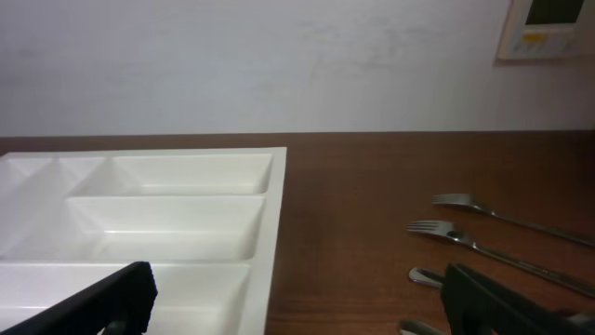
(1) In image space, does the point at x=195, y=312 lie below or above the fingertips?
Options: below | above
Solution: below
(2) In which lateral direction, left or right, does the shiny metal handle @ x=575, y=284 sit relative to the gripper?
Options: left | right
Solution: right
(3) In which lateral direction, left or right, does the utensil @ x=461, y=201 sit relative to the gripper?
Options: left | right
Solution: right
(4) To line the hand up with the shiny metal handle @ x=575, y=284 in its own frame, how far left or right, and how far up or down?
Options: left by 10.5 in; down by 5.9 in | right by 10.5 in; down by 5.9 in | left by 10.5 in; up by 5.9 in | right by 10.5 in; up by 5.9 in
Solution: right by 10.5 in; down by 5.9 in
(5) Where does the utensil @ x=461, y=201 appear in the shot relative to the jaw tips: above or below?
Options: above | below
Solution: above
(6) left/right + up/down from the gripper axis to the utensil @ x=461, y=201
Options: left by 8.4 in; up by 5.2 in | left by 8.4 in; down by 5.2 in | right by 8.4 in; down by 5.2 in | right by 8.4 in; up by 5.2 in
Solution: right by 8.4 in; down by 5.2 in
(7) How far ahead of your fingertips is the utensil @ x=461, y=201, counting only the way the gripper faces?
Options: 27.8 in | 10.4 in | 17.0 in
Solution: 10.4 in
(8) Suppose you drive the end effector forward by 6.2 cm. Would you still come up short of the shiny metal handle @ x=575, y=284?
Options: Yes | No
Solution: Yes
